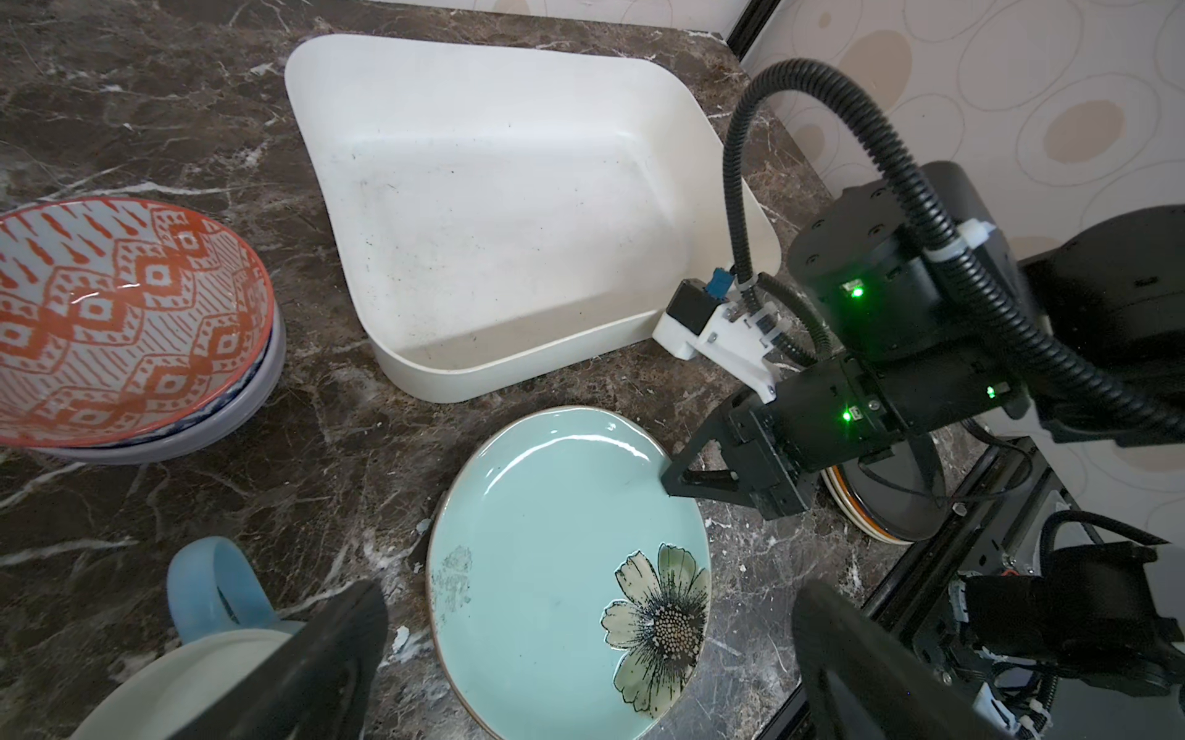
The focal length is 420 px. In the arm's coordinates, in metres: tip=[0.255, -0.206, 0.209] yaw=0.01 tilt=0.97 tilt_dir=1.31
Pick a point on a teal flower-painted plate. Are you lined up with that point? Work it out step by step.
Teal flower-painted plate: at (569, 581)
Where the gripper would land, going straight down: (471, 598)
Offset right in the picture: about 0.066 m
Offset up in the picture: about 0.008 m
Picture right, in the arm's axes = (cos(yaw), sin(yaw)) = (cos(0.01), sin(0.01)) = (1.000, 0.010)
Picture up, in the arm's axes = (-sin(yaw), cos(yaw)) = (-0.010, 1.000)
Move = offset right * picture right + offset up * picture up = 0.066 * (1.000, 0.010) + 0.008 * (-0.010, 1.000) = (0.066, 0.009) m
Target = tip + move = (0.255, -0.206) + (0.066, 0.009) = (0.321, -0.197) m
Length of the move = sqrt(0.066^2 + 0.009^2) = 0.067 m
Lined up (within 0.02 m)? 0.067 >= 0.02, so no
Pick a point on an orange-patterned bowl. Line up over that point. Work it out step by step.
Orange-patterned bowl: at (137, 304)
Where the gripper would land, going straight down: (471, 598)
Offset right in the picture: about -0.194 m
Offset up in the picture: about 0.135 m
Picture right, in the arm's axes = (cos(yaw), sin(yaw)) = (cos(0.01), sin(0.01)) = (1.000, 0.010)
Picture up, in the arm's axes = (-sin(yaw), cos(yaw)) = (-0.010, 1.000)
Move = offset right * picture right + offset up * picture up = -0.194 * (1.000, 0.010) + 0.135 * (-0.010, 1.000) = (-0.195, 0.133) m
Target = tip + move = (0.255, -0.206) + (-0.195, 0.133) = (0.060, -0.073) m
Length of the move = sqrt((-0.195)^2 + 0.133^2) = 0.236 m
Lined up to begin with (within 0.02 m)? 0.236 >= 0.02, so no
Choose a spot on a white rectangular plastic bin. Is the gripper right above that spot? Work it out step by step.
White rectangular plastic bin: at (520, 173)
Where the gripper would land, going straight down: (471, 598)
Offset right in the picture: about 0.009 m
Offset up in the picture: about 0.346 m
Picture right, in the arm's axes = (cos(yaw), sin(yaw)) = (cos(0.01), sin(0.01)) = (1.000, 0.010)
Picture up, in the arm's axes = (-sin(yaw), cos(yaw)) = (-0.010, 1.000)
Move = offset right * picture right + offset up * picture up = 0.009 * (1.000, 0.010) + 0.346 * (-0.010, 1.000) = (0.006, 0.346) m
Target = tip + move = (0.255, -0.206) + (0.006, 0.346) = (0.261, 0.140) m
Length of the move = sqrt(0.006^2 + 0.346^2) = 0.346 m
Lined up (within 0.02 m)? 0.346 >= 0.02, so no
